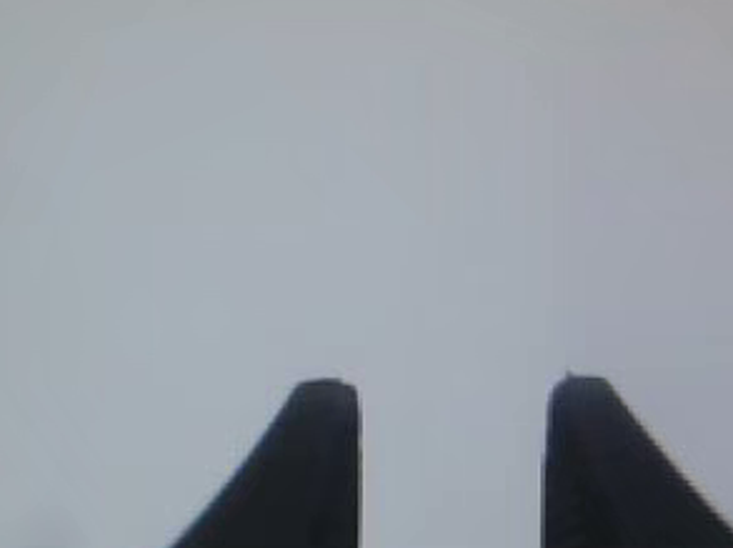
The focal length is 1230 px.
the spot at (601, 138) depth value: 0.40 m
the spot at (679, 516) depth value: 0.09 m
the spot at (6, 279) depth value: 0.39 m
